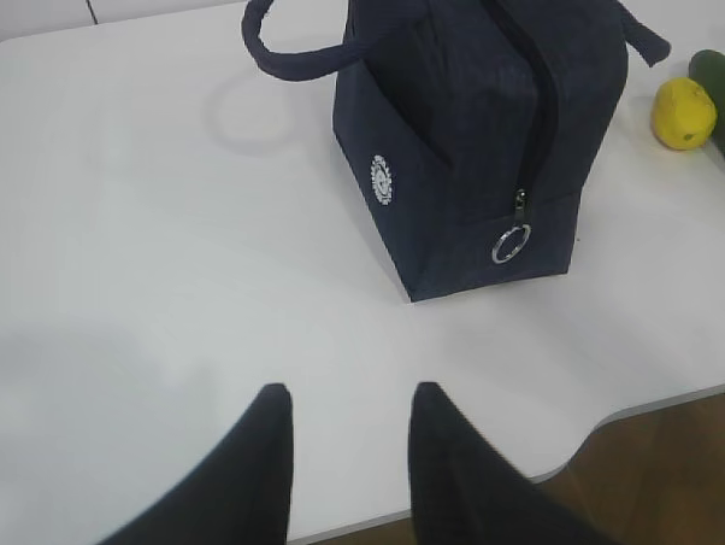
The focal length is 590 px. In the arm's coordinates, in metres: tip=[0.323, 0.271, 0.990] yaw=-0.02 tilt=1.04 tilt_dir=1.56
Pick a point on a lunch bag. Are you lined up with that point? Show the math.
Lunch bag: at (472, 134)
Spot straight below the gripper: below the image
Offset right in the image ~ 0.063 m
Offset up in the image ~ 0.200 m
Image right, in the arm's axes = (cos(yaw), sin(yaw)) = (cos(-0.02), sin(-0.02)) = (1.000, -0.020)
Image up, in the arm's axes = (-sin(yaw), cos(yaw)) = (0.020, 1.000)
Move = offset right * image right + offset up * image up = 0.063 * (1.000, -0.020) + 0.200 * (0.020, 1.000) = (0.067, 0.199) m
New position = tip + move = (0.323, 0.271) + (0.067, 0.199) = (0.390, 0.470) m
Length of the move = sqrt(0.067**2 + 0.199**2) = 0.210 m
Lined up (within 0.02 m)? 0.210 >= 0.02, so no
